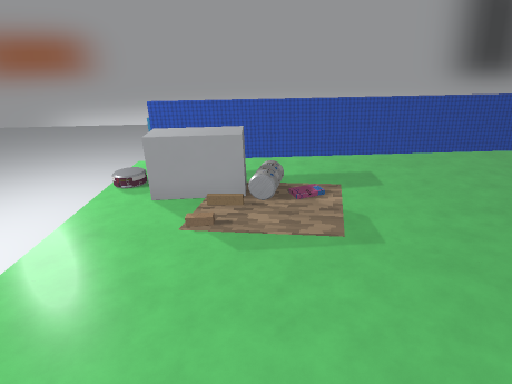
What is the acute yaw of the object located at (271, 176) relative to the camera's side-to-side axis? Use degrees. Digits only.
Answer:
76
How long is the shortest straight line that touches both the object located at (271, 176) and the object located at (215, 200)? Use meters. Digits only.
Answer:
0.024
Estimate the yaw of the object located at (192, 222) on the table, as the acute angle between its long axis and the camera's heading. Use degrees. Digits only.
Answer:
89
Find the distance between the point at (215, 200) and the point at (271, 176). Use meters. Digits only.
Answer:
0.140
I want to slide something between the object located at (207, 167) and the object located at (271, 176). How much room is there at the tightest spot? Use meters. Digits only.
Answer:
0.013
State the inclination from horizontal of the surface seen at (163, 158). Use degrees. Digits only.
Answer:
90
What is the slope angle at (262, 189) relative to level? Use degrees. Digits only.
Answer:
90
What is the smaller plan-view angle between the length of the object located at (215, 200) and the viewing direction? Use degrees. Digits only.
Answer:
81
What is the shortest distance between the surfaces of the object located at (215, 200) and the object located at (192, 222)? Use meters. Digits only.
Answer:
0.080
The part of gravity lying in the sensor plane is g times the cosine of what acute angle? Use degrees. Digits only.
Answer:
22
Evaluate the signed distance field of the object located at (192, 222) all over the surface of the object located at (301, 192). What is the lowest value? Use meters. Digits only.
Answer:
0.206
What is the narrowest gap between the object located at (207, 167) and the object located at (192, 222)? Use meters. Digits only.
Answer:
0.129
